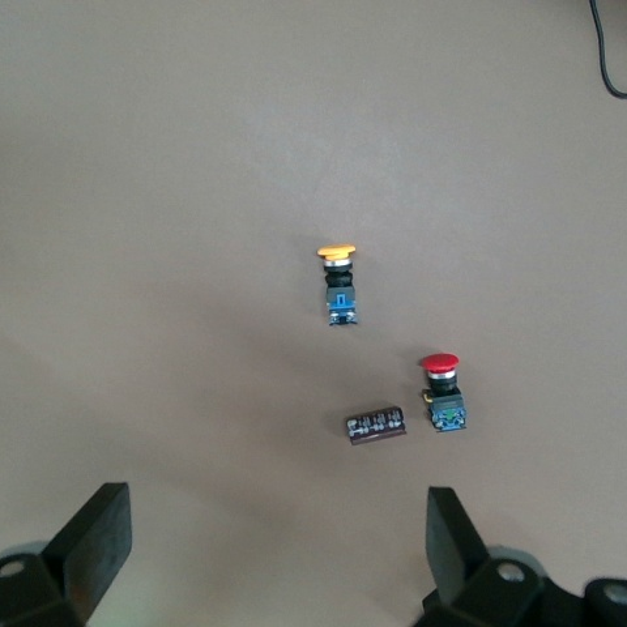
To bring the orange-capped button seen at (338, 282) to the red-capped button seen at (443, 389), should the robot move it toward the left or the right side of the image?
Right.
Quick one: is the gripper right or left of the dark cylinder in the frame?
Left.
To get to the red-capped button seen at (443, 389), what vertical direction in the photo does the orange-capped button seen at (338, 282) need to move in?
Down.
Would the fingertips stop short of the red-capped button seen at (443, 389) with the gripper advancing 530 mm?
No.
